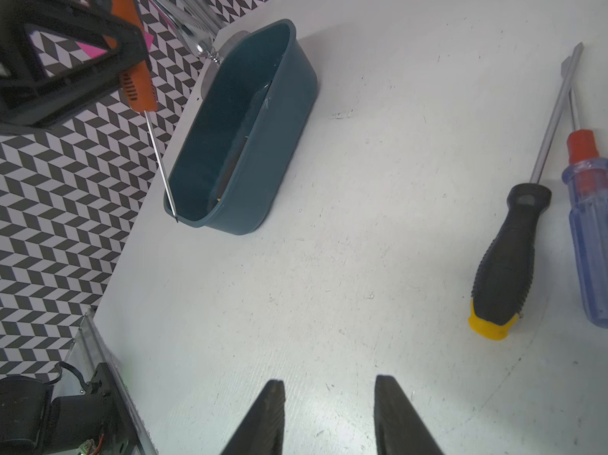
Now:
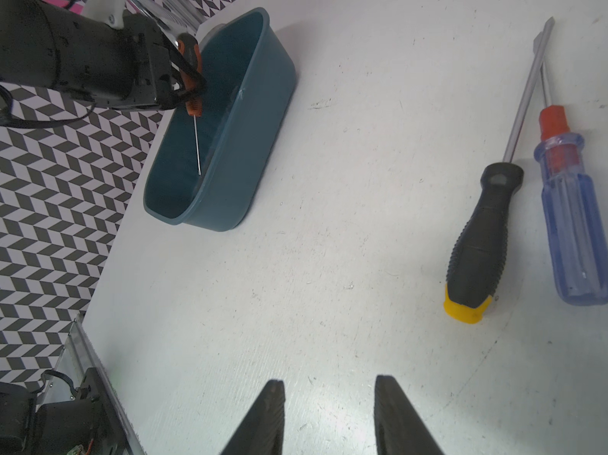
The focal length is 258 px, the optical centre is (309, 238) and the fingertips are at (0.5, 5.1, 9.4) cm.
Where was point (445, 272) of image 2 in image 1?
[470, 287]
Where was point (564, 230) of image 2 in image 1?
[593, 254]
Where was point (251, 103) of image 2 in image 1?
[275, 112]
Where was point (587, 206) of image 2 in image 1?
out of view
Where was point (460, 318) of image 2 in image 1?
[485, 334]
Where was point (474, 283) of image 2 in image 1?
[500, 300]
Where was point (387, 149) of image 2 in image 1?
[410, 162]
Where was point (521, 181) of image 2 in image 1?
[548, 202]
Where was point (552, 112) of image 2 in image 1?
[581, 136]
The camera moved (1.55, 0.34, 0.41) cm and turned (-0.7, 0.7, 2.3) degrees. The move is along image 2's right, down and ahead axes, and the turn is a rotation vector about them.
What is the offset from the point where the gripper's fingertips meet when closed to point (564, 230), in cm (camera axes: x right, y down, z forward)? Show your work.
In image 1: (593, 254)
Lens distortion: small
Without the rotation = (593, 254) rotated by (0.7, -0.7, -2.3) degrees = (586, 239)
Parallax in x = 586 - 564 = 22 px
Pixels from centre = 586 - 309 = 277 px
Depth = (focal length * move right - pixels from centre * move ahead) / parallax = (258 * 1.55 - 277 * 0.41) / 22 = (399.9 - 113.57) / 22 = 286.33 / 22 = 13.0 cm
Right of the camera = (x - centre x) * depth / focal length = (564 - 309) * 13.0 / 258 = 12.8 cm
Down from the camera = (y - centre y) * depth / focal length = (230 - 238) * 13.0 / 258 = -0.4 cm
Offset = (right, down, depth) - fingertips = (12.8, -0.4, 13.0) - (0.5, 5.1, 9.4) = (12.3, -5.5, 3.6) cm
Between the fingers? no
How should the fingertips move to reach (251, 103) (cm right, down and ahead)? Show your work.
In image 1: (275, 112)
Lens distortion: small, but non-square pixels can throw off triangulation
Estimated depth ≈ 26.4 cm
Right of the camera ≈ -6.0 cm
Down from the camera ≈ -12.9 cm
Offset = (right, down, depth) - fingertips = (-6.0, -12.9, 26.4) - (0.5, 5.1, 9.4) = (-6.5, -18.0, 17.0) cm
Between the fingers? no
